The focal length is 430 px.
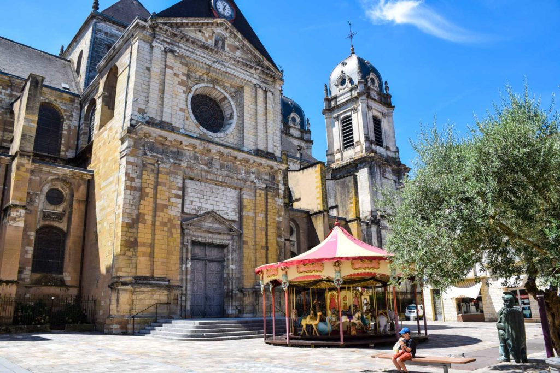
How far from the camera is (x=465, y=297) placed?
27.3 metres

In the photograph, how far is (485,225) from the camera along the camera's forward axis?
27.4 feet

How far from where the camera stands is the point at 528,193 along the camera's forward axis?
8.45 meters

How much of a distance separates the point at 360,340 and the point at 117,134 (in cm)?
1276

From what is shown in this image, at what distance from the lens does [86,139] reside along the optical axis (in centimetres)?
2214

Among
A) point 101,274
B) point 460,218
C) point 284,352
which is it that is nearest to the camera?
point 460,218

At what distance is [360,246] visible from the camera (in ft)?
43.7

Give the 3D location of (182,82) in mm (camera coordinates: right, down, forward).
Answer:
(-4449, -4763, 19781)

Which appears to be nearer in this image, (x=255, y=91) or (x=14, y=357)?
(x=14, y=357)

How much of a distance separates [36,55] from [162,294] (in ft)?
60.0

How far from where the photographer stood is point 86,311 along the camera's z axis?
16938mm

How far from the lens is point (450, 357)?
298 inches

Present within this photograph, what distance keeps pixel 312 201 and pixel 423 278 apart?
17.7 metres

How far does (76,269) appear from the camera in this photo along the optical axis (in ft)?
59.4

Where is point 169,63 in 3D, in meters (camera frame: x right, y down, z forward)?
(-4.98, -5.56, 19.41)

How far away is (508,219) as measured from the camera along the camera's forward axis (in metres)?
8.80

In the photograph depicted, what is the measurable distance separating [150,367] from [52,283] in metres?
11.5

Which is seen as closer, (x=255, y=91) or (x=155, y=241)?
(x=155, y=241)

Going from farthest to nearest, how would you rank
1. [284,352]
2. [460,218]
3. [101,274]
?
1. [101,274]
2. [284,352]
3. [460,218]

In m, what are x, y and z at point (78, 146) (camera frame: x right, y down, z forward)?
(-10.50, -2.11, 22.48)

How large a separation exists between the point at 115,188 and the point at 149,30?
7.12 metres

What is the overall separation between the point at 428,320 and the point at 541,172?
22.8 metres
